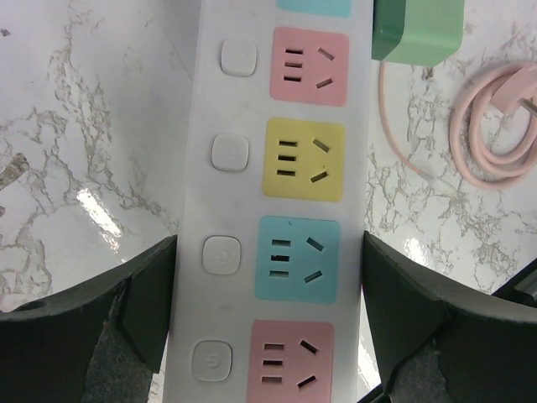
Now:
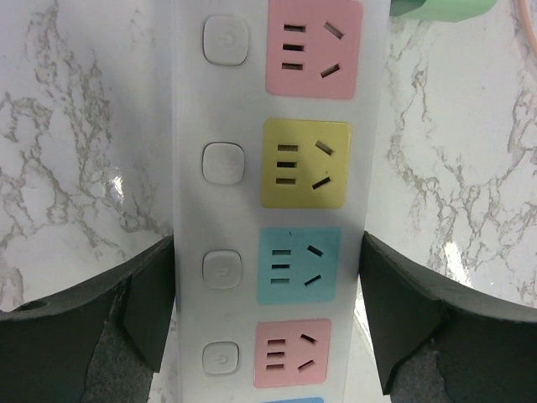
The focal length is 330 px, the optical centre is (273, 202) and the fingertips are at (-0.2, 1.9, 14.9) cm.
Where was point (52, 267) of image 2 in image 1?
[67, 238]
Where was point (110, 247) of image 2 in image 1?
[112, 221]
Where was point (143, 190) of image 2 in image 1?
[136, 177]
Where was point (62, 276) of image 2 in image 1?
[74, 246]
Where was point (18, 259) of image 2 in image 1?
[41, 232]
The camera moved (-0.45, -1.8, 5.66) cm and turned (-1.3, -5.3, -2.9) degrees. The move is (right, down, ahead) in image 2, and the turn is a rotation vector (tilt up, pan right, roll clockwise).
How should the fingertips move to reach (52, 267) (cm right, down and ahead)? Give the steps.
In image 1: (67, 238)
Lens distortion: small
Without the rotation = (67, 238) rotated by (1.3, 5.3, 2.9) degrees = (106, 220)
Disparity in x = 106 − 52 = 54 px
Pixels from centre = 106 − 273 = -167 px
Depth = (focal length × move right − pixels from centre × move ahead) / disparity = (330 × (-0.45) − (-167) × 5.66) / 54 = (-148.5 − (-945.22)) / 54 = 796.72 / 54 = 14.8 cm
Right of the camera = (x − centre x) × depth / focal length = (52 − 273) × 14.8 / 330 = -9.9 cm
Down from the camera = (y − centre y) × depth / focal length = (267 − 202) × 14.8 / 330 = 2.9 cm
Offset = (right, down, depth) − fingertips = (-9.9, 2.9, 14.8) − (-0.2, 1.9, 14.9) = (-9.7, 1.0, -0.1) cm
Would closing now pinch that exact spot? no
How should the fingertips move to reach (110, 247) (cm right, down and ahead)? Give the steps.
In image 1: (112, 221)
Lens distortion: small
Without the rotation = (112, 221) rotated by (1.3, 5.3, 2.9) degrees = (148, 206)
Disparity in y = 206 − 247 = -41 px
Pixels from centre = 206 − 202 = 4 px
Depth = (focal length × move down − pixels from centre × move ahead) / disparity = (330 × (-1.8) − 4 × 5.66) / (-41) = (-594 − 22.64) / (-41) = -616.64 / (-41) = 15.0 cm
Right of the camera = (x − centre x) × depth / focal length = (110 − 273) × 15.0 / 330 = -7.4 cm
Down from the camera = (y − centre y) × depth / focal length = (247 − 202) × 15.0 / 330 = 2.0 cm
Offset = (right, down, depth) − fingertips = (-7.4, 2.0, 15.0) − (-0.2, 1.9, 14.9) = (-7.2, 0.1, 0.1) cm
Would closing now pinch that exact spot? no
